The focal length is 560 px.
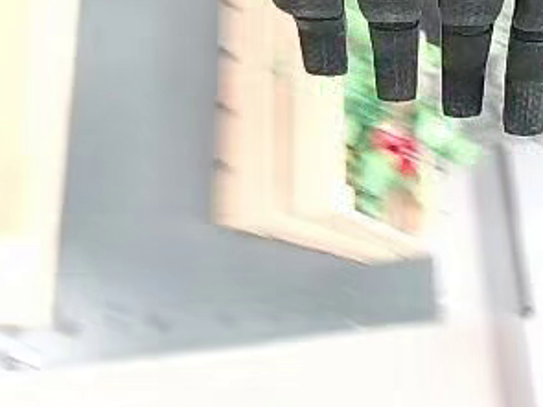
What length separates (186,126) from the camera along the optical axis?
582mm

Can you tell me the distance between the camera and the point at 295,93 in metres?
0.583

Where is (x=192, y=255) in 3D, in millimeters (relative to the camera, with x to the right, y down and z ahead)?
(-68, 46, 572)

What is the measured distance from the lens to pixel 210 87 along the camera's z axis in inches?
24.17

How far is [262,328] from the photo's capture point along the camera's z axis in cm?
65.4

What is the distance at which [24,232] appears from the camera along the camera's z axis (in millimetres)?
291

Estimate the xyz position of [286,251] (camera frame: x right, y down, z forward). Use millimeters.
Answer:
(21, 57, 709)

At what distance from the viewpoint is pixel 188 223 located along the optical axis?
573mm

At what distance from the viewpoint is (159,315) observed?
53.5cm

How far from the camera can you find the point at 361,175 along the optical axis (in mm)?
681

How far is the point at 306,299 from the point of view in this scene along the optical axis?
0.740m
